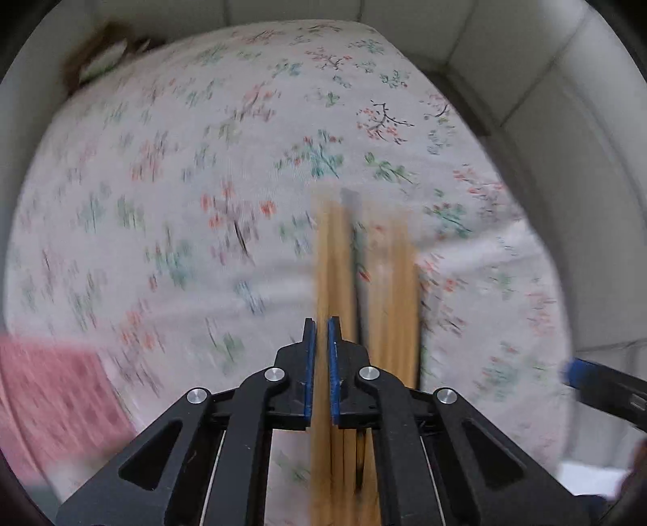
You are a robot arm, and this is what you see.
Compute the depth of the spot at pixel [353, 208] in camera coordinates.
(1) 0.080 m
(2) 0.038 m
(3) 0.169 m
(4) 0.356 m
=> (3)
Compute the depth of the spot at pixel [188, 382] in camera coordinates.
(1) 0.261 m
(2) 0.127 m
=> (2)
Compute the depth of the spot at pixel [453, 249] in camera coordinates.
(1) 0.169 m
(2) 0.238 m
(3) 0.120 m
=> (1)
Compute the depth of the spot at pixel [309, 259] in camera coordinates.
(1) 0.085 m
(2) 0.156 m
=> (2)
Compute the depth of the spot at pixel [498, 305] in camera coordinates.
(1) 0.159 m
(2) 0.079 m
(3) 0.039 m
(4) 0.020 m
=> (1)
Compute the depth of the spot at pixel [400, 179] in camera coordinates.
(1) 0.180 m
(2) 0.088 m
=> (1)
